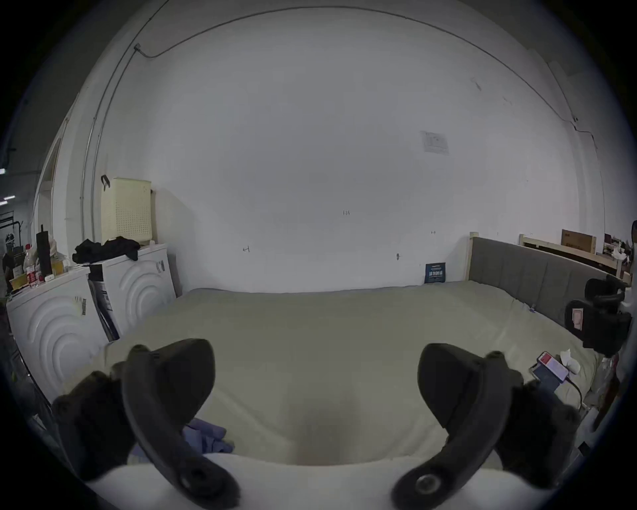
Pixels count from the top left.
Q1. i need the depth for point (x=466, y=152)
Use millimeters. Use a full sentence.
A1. Point (x=466, y=152) is at a depth of 987 mm.

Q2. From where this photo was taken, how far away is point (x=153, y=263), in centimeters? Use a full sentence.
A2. The depth of point (x=153, y=263) is 87.9 cm.

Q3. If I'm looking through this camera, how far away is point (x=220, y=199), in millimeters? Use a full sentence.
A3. The camera sees point (x=220, y=199) at a depth of 1081 mm.

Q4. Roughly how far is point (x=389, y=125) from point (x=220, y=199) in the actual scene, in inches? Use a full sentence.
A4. The segment joining point (x=389, y=125) and point (x=220, y=199) has a length of 47.4 in.

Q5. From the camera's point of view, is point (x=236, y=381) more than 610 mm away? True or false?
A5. False.

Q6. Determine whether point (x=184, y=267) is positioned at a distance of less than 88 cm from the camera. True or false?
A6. False.

